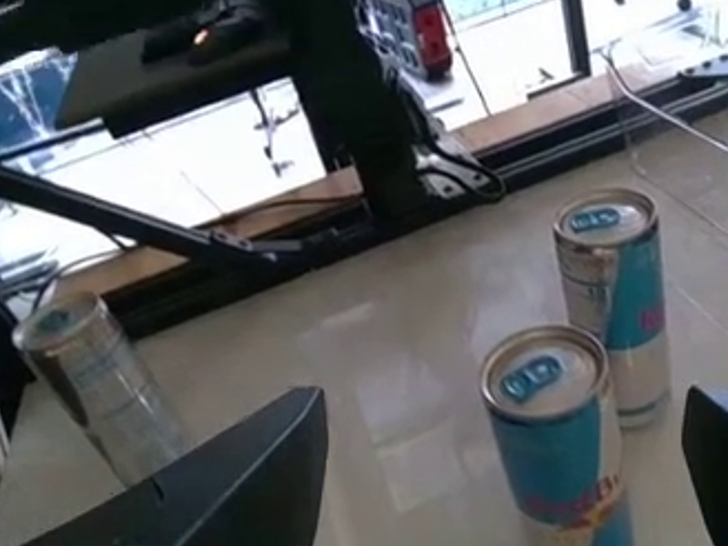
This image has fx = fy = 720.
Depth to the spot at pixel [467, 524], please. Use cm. 39.3cm.
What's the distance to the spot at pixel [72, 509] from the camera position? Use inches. 19.9in.
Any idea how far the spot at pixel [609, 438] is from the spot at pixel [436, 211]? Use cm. 40.6cm.
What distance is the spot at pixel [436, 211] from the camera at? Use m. 0.665m.
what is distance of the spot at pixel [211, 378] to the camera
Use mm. 579mm.
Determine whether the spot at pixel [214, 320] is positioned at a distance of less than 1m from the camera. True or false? True.
